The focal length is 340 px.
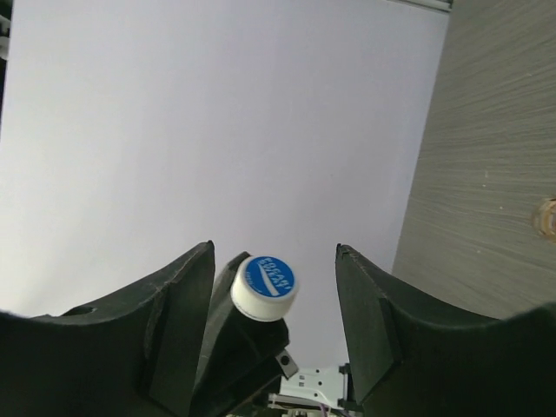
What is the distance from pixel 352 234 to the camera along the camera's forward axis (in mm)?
836

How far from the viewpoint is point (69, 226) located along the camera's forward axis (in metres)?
0.80

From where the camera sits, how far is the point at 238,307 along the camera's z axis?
0.16 meters

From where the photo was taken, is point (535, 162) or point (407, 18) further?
point (407, 18)

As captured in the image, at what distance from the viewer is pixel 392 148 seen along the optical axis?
2.670ft

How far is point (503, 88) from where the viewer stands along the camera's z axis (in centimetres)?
51.0

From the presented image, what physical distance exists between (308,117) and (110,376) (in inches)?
30.63

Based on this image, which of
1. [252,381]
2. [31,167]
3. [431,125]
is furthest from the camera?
[31,167]

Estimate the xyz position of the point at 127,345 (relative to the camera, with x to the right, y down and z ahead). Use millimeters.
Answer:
(-29, 26, 65)

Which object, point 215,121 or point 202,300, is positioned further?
point 215,121

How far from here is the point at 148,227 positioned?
0.81m

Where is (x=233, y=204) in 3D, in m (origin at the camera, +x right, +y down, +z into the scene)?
(-0.109, -0.008, 0.811)

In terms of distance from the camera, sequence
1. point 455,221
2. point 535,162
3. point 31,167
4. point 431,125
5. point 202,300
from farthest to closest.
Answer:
point 31,167 > point 431,125 > point 455,221 > point 535,162 > point 202,300

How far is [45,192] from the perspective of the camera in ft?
2.57

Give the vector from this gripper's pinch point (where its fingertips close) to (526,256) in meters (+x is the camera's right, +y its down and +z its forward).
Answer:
(0.308, 0.042, 0.267)

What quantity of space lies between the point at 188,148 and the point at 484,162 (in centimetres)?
59.4

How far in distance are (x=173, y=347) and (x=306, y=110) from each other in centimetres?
75.3

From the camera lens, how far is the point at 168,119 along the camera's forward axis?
77.7 centimetres

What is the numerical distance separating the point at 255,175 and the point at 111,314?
74.5cm

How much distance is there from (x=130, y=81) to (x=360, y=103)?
1.737ft

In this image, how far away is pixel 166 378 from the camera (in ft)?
0.28

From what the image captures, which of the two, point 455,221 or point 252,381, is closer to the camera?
point 252,381

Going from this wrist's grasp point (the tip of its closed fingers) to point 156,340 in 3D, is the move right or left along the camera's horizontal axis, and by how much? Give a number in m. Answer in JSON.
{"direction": "left", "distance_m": 0.026}

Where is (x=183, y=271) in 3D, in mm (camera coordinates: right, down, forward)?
(-29, 19, 103)

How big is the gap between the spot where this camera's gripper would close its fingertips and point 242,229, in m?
0.68

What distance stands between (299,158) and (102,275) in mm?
553

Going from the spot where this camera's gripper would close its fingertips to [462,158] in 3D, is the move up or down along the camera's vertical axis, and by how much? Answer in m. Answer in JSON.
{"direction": "up", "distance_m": 0.103}
